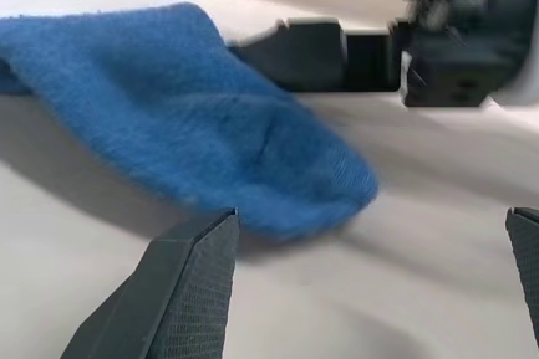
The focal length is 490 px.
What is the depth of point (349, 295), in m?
0.130
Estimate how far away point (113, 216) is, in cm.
13.4
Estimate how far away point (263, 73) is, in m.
0.178
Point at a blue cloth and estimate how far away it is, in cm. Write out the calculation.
Position in the image: (147, 83)
Endpoints: (13, 19), (373, 196)
Apparent size = √((373 - 13)² + (196 - 19)²) = 401 px
True size ≈ 12.2 cm
Distance = focal length · true size / apparent size = 490 · 12.2 / 401 = 14.9 cm
